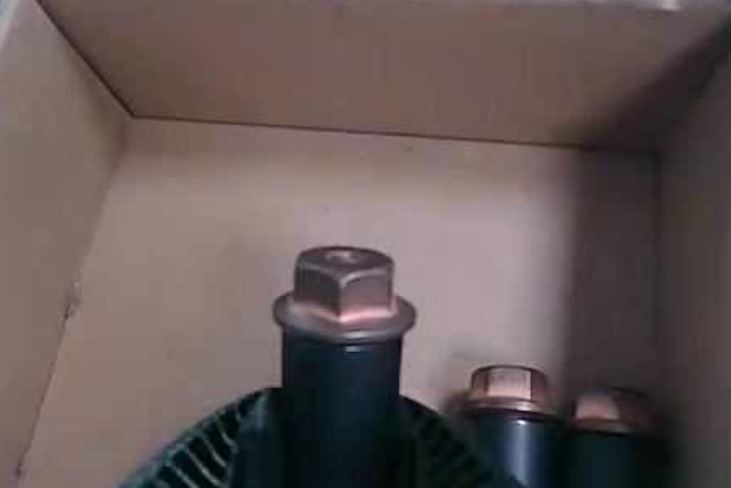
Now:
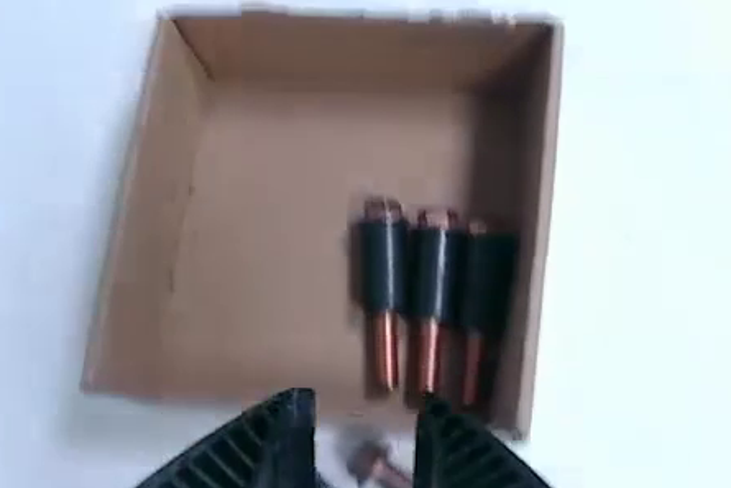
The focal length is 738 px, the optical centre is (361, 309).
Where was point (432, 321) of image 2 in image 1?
out of view
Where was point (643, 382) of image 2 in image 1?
out of view
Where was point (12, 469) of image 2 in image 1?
out of view
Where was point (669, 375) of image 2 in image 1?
out of view
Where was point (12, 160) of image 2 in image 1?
out of view
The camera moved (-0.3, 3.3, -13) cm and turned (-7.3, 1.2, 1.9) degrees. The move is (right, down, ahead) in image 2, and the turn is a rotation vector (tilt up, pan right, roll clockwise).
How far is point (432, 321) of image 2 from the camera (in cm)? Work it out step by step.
In image 1: out of view, so can't triangulate
Depth by eye ≈ 28.2 cm
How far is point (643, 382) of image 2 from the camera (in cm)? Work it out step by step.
In image 1: out of view, so can't triangulate
Depth by eye ≈ 27.8 cm
